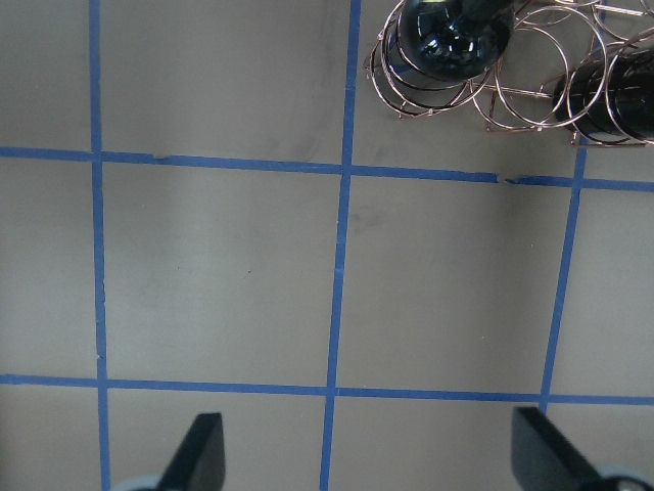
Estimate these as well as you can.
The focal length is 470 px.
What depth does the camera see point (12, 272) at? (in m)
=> 0.478 metres
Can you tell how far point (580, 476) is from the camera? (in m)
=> 0.109 metres
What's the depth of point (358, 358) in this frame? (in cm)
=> 50.8 centimetres
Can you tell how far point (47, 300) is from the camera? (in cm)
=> 48.5 centimetres
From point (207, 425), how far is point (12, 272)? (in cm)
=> 45.1 centimetres
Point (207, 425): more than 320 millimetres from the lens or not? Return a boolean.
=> false
